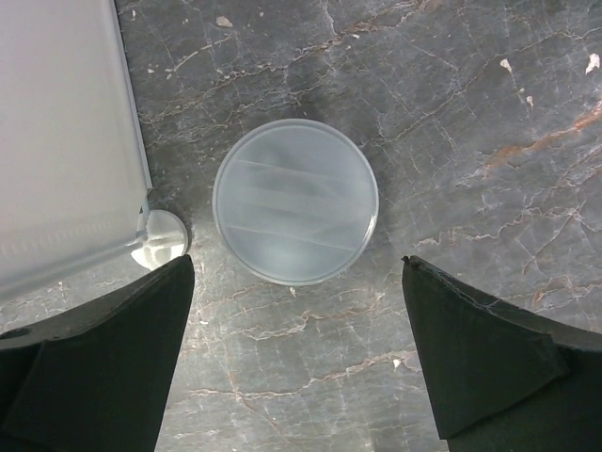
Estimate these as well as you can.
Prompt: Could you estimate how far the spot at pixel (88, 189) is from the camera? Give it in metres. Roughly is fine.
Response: About 0.16m.

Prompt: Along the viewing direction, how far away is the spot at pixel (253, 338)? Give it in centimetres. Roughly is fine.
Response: That's 23cm.

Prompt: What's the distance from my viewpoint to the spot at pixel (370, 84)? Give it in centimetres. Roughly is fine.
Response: About 21cm.

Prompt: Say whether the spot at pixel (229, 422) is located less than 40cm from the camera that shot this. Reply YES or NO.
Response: YES

